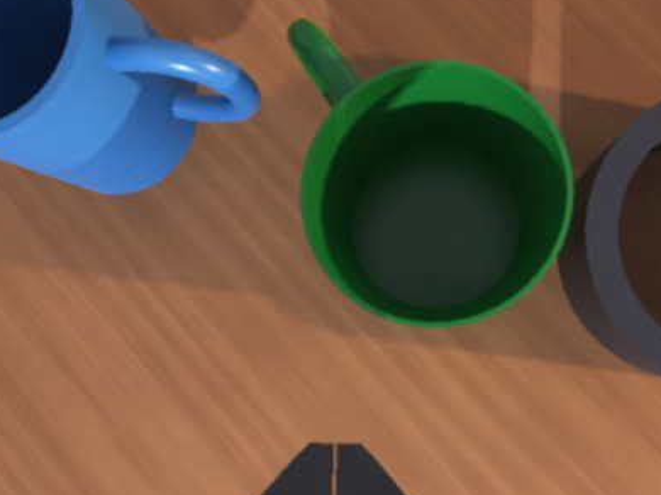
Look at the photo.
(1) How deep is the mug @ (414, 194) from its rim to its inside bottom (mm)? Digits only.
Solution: 70
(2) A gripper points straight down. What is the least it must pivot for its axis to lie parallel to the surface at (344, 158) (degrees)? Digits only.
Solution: 3
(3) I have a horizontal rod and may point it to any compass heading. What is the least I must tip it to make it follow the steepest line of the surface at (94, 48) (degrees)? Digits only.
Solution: 90
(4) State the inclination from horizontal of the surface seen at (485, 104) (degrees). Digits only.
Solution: 88
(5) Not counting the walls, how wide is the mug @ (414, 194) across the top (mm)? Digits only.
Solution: 71
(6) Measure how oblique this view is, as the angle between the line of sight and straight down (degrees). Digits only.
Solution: 11
